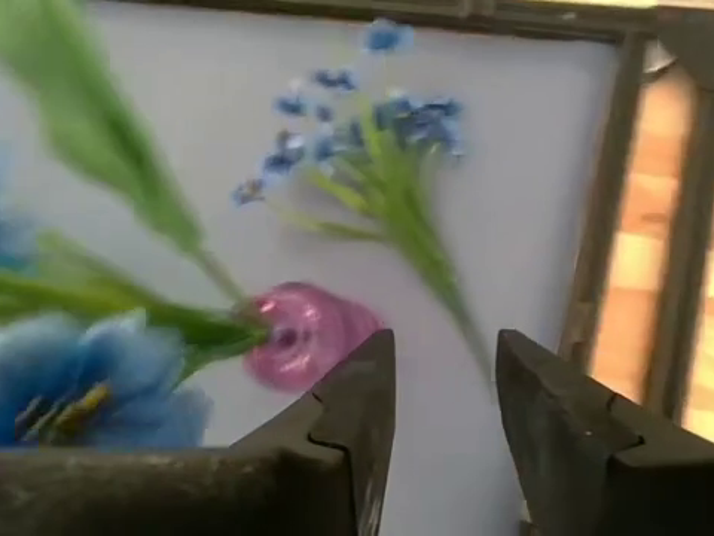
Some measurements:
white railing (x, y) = white railing not visible
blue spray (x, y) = (383, 142)
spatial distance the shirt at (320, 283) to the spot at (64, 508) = no shirt in this image
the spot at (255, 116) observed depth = 40.4 cm
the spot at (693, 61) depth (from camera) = 28.7 cm
